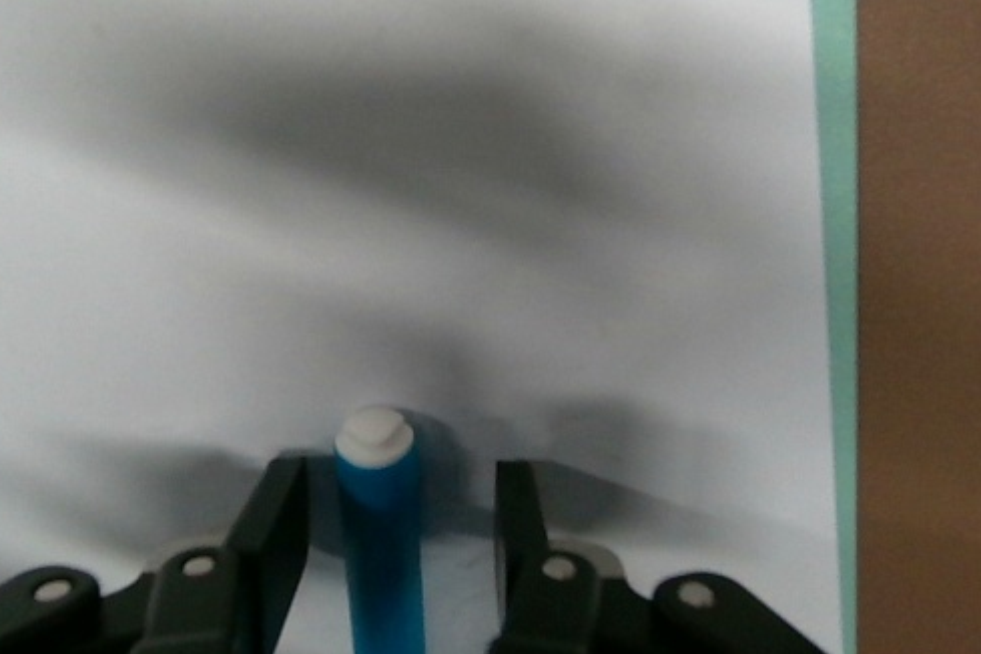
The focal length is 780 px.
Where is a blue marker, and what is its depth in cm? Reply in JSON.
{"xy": [380, 564], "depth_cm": 15.4}
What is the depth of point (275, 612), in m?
0.131
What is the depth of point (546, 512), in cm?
16.4
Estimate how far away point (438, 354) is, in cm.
15.4
